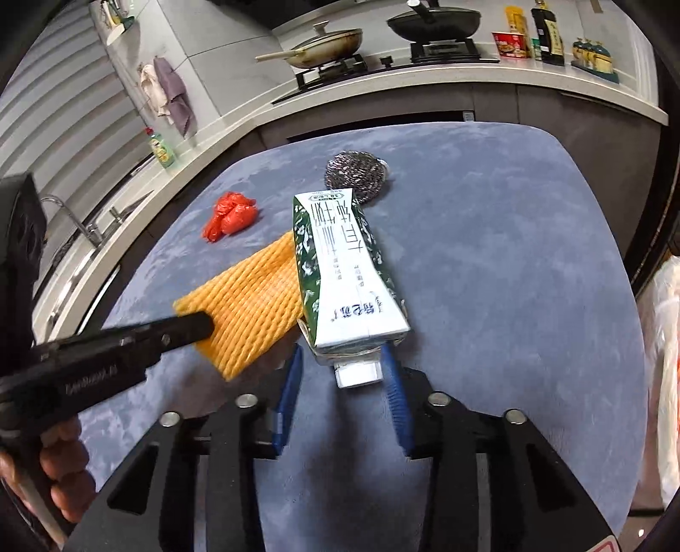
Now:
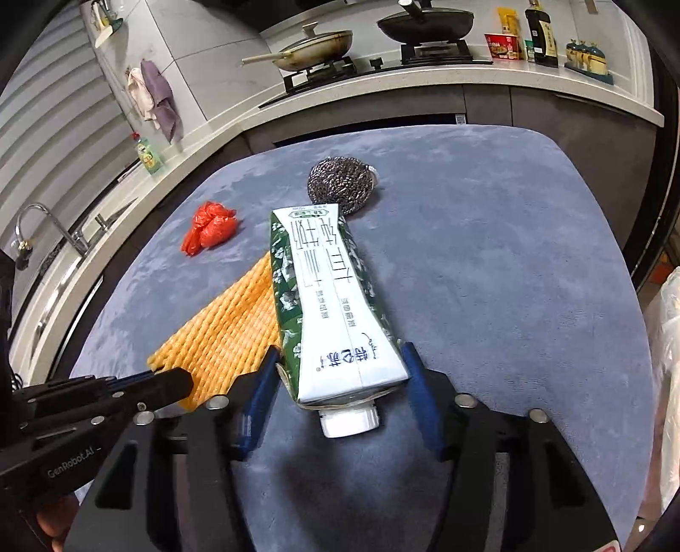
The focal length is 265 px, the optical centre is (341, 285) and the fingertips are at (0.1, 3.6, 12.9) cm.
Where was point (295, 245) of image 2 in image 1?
[315, 223]
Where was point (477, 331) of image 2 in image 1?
[476, 308]
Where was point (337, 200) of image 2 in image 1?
[351, 188]
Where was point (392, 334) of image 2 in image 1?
[396, 294]
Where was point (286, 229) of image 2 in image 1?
[307, 210]
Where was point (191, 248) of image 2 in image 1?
[212, 235]
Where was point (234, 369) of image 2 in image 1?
[255, 321]
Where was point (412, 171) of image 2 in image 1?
[421, 165]
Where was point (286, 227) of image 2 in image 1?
[306, 208]
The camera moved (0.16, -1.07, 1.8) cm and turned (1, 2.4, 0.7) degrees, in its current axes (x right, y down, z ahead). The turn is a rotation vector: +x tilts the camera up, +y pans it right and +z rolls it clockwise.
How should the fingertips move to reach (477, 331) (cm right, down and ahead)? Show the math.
Same point in image 1: (476, 308)
Lens distortion: too large to triangulate
Depth: about 13.6 cm
Right of the camera: about 7.8 cm
Down from the camera: about 2.6 cm
From the fingertips = (right, down, depth) - fingertips = (7.8, 2.6, 13.6) - (0.1, 3.6, 12.9) = (7.7, -1.0, 0.7) cm
Is that point where the fingertips would close? no
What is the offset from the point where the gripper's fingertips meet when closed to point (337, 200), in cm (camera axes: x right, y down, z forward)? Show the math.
Same point in image 1: (351, 188)
Lens distortion: small
Without the rotation = (351, 188) rotated by (-1, -2.4, -0.7) degrees = (339, 193)
Disparity in y = 193 - 200 = -7 px, too small to triangulate
Depth: about 21.5 cm
Right of the camera: about -0.3 cm
Down from the camera: about -7.2 cm
From the fingertips = (right, down, depth) - fingertips = (-0.3, -7.2, 21.5) - (0.1, 3.6, 12.9) = (-0.4, -10.8, 8.6) cm
Is that point where the fingertips would close? no
